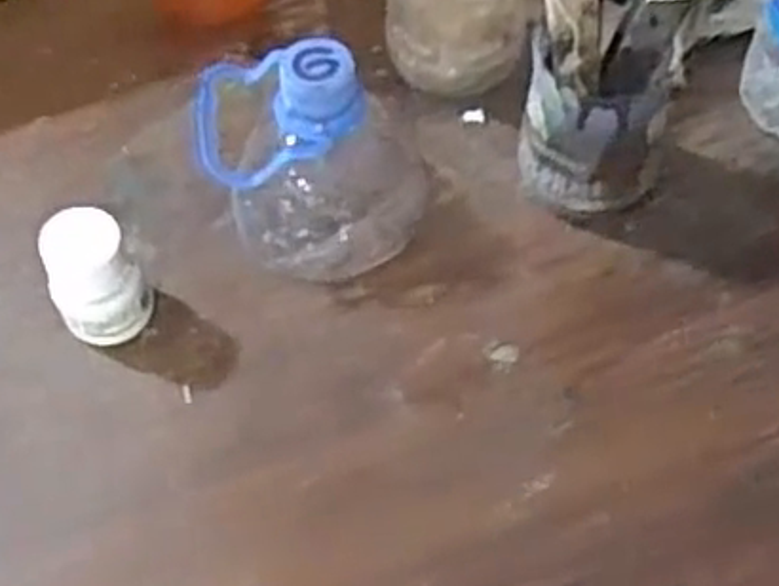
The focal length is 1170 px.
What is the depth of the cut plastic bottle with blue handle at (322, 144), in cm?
51.5
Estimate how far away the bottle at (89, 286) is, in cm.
50.1
